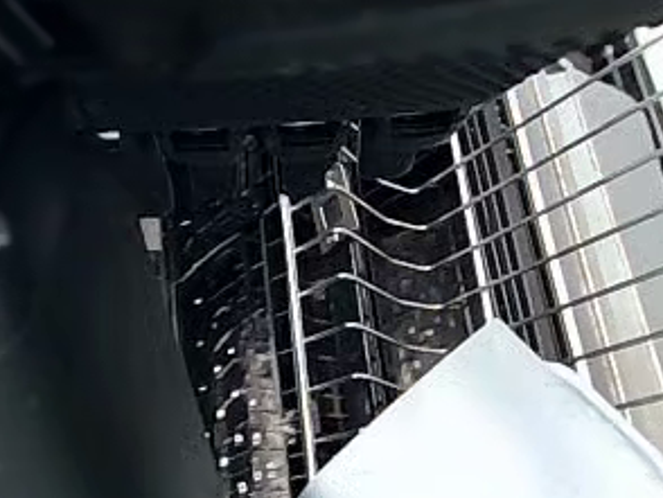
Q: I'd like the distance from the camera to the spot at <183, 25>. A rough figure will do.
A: 5 centimeters
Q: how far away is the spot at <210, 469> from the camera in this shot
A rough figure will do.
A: 8 centimeters
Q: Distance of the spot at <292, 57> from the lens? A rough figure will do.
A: 6 centimeters
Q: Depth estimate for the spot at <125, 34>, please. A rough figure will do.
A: 5 centimeters
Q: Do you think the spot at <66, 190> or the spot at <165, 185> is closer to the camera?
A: the spot at <66, 190>
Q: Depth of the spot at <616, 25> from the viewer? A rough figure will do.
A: 6 centimeters
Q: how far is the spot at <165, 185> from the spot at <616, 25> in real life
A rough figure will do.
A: 7 centimeters
